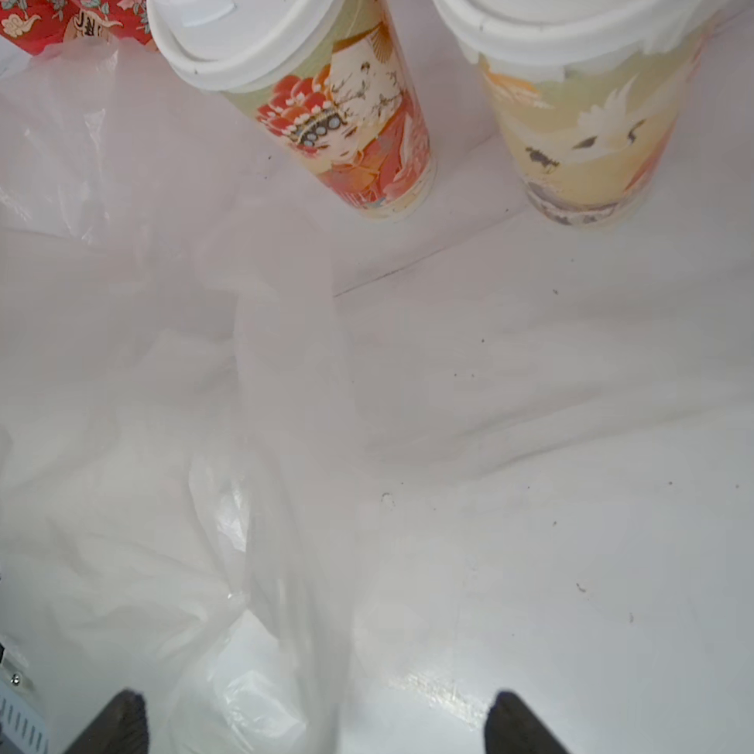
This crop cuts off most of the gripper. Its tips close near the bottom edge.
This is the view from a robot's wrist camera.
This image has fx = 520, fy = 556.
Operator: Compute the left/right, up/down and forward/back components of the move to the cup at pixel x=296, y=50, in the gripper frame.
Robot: Left by 0.8 cm, up by 11.8 cm, forward by 15.6 cm
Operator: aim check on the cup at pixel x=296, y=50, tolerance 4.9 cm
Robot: No
